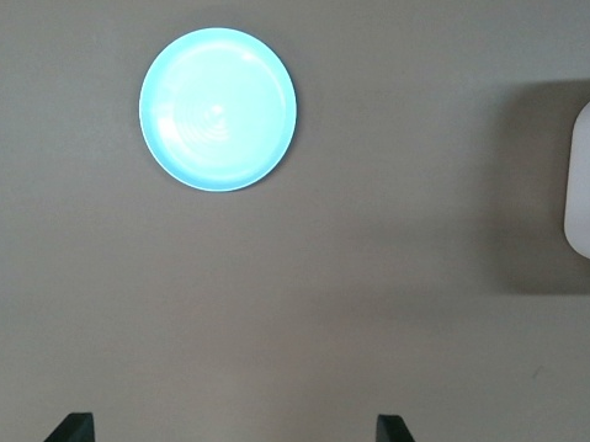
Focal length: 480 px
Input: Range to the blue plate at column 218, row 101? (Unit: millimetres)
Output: 565
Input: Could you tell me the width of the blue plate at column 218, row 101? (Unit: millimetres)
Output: 185
